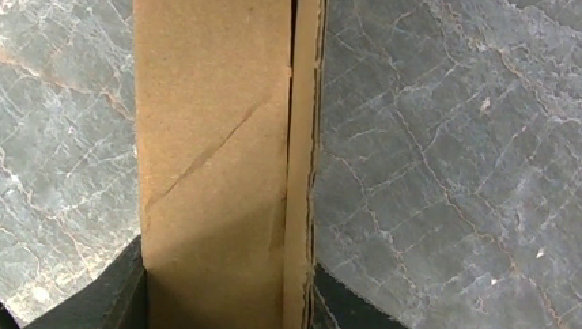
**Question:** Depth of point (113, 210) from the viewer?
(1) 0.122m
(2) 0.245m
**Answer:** (2)

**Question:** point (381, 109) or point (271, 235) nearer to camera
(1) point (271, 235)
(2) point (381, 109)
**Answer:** (1)

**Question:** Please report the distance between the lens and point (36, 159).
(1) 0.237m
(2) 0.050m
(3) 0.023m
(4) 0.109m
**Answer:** (1)

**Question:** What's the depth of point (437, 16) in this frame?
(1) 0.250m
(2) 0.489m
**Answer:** (1)

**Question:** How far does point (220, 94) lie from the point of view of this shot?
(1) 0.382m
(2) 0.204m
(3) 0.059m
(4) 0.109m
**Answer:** (4)

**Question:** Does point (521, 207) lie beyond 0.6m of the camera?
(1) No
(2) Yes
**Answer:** (1)

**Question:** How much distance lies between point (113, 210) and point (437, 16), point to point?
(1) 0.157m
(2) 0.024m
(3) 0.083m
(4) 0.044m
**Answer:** (1)

